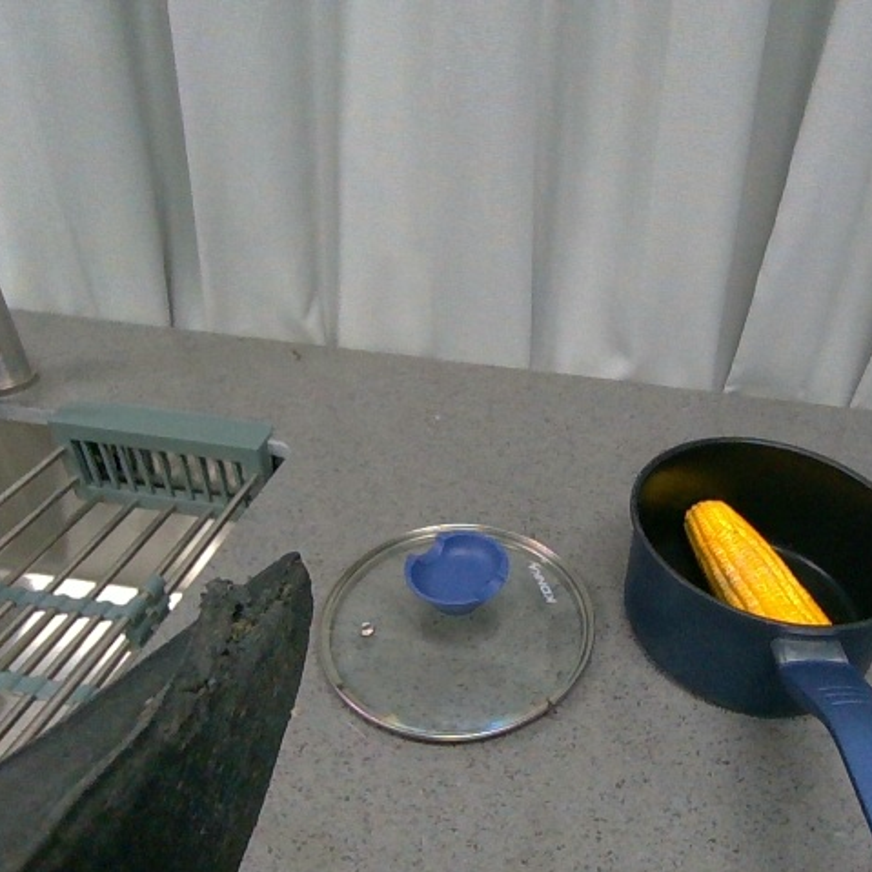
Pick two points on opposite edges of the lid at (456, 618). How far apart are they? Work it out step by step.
Physical size ≈ 12.6 cm
Edge pixels: (456, 525), (456, 741)
Size in the image = 741 - 525 = 216 px
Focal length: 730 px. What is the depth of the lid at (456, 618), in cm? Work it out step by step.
Depth = focal length × physical size / size in the image = 730 × 12.6 / 216 = 42.6 cm
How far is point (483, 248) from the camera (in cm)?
67.9
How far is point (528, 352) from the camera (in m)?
0.737
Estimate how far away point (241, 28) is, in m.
0.600
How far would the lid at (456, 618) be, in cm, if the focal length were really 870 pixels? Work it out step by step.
Depth = focal length × physical size / size in the image = 870 × 12.6 / 216 = 50.8 cm
